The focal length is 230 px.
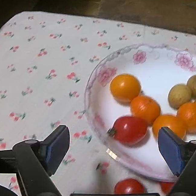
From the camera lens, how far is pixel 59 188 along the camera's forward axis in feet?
0.69

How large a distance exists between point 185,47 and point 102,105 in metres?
0.18

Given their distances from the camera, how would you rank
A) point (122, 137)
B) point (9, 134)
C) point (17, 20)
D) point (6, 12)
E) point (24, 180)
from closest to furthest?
1. point (24, 180)
2. point (122, 137)
3. point (9, 134)
4. point (17, 20)
5. point (6, 12)

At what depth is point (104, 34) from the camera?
35.5cm

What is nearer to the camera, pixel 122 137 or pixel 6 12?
pixel 122 137

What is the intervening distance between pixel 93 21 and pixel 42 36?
9.2 centimetres

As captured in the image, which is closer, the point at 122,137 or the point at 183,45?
the point at 122,137

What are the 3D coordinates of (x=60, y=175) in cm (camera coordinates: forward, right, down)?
(22.0, -3.9, 7.9)

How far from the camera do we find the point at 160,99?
0.27 metres

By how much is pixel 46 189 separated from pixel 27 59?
0.27m

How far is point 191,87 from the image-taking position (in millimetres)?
262

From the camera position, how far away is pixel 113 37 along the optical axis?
351mm

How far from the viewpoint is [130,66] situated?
0.956ft

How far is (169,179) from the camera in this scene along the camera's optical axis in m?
0.19

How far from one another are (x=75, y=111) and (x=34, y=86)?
66mm

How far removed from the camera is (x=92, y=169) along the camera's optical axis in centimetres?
22.6

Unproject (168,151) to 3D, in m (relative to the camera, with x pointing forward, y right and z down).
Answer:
(0.121, 0.039, 0.030)
